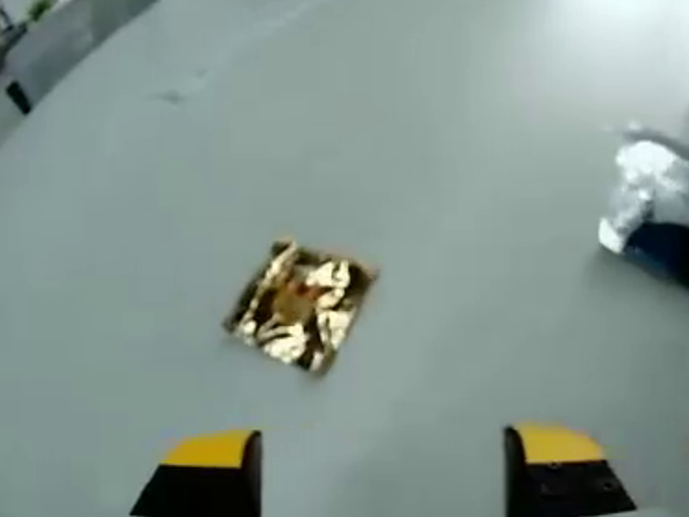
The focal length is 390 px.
(1) Find the difference in distance from the camera, the surface at (x=84, y=34) versus the surface at (x=176, y=119). I need it in centimetres. Tell me briefly.
Solution: 36.4cm.
(2) The surface at (x=176, y=154) further away than the surface at (x=343, y=17)? Reply YES or NO.
Solution: NO
(3) Which is closer: the surface at (x=276, y=477), the surface at (x=91, y=212)? Answer in a sentence.
Solution: The surface at (x=276, y=477) is nearer.
(4) Determine whether the surface at (x=632, y=80) is positioned at a distance of less than 10cm from the camera. Reply YES or NO.
Solution: NO
(5) how far apart the surface at (x=84, y=34) and the surface at (x=91, y=212)
I need it in centimetres. Tell me briefly.
Solution: About 78.2cm apart.
